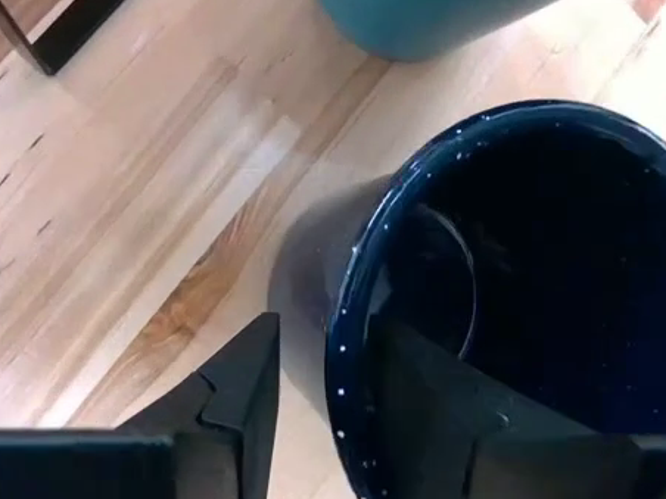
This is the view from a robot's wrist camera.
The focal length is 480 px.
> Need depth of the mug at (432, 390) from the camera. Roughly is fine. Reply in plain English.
The depth is 0.07 m.
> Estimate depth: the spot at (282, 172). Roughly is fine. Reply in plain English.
Around 0.18 m.
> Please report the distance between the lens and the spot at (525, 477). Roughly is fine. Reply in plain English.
0.05 m, roughly.
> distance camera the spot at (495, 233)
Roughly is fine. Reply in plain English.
Roughly 0.18 m.
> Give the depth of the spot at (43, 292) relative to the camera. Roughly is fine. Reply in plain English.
Estimated at 0.15 m.
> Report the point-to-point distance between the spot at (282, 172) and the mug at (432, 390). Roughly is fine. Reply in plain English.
Straight line: 0.12 m.
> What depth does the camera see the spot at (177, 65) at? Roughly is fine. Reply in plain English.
Estimated at 0.17 m.
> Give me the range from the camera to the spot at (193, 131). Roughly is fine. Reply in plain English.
I'd say 0.17 m.
